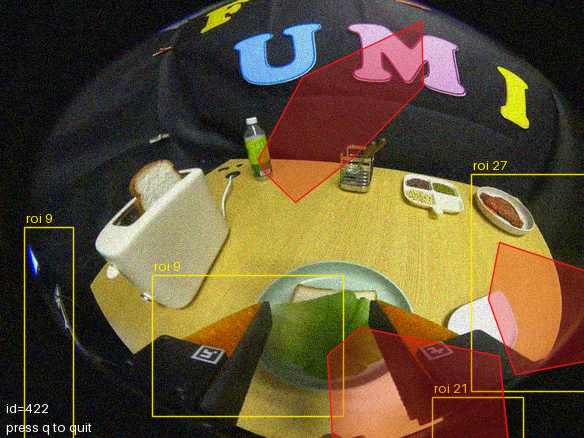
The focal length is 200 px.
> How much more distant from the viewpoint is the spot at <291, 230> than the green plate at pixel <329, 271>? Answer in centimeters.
12.9 cm.
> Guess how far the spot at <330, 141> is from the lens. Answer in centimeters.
63.0 cm.
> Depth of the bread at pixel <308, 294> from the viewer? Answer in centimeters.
24.2 cm.
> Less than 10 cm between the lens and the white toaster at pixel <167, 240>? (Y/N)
N.
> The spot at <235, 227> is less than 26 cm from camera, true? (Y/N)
N.
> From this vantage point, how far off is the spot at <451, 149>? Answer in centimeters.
46.1 cm.
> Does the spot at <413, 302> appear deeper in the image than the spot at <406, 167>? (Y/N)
N.
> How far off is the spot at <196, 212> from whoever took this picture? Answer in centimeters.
29.8 cm.
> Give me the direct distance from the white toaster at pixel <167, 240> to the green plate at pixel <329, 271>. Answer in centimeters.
23.9 cm.
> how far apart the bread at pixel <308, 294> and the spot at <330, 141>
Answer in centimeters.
58.0 cm.
